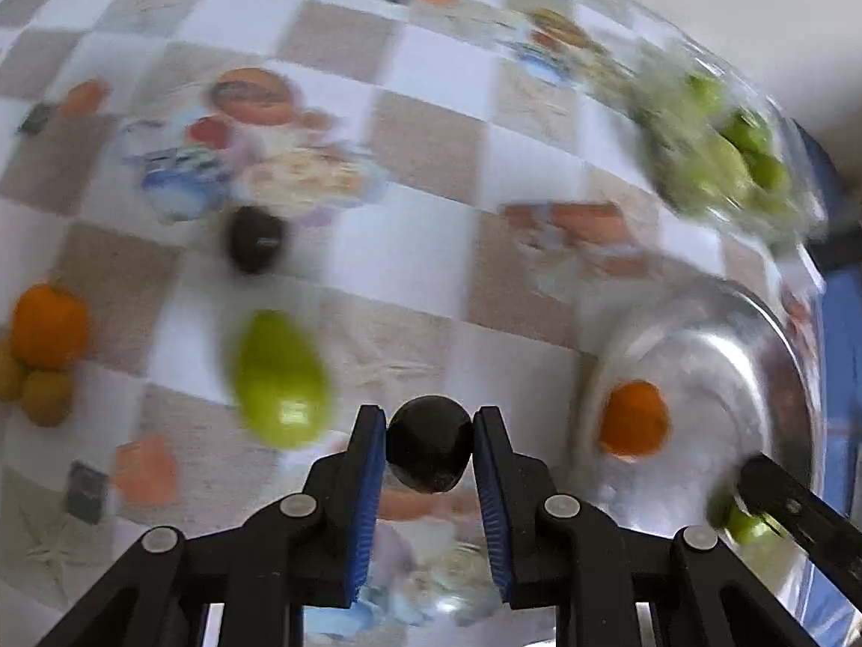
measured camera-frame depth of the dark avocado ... 115 mm.
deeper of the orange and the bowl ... The bowl.
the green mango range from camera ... 155 mm.
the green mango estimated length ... 54 mm.
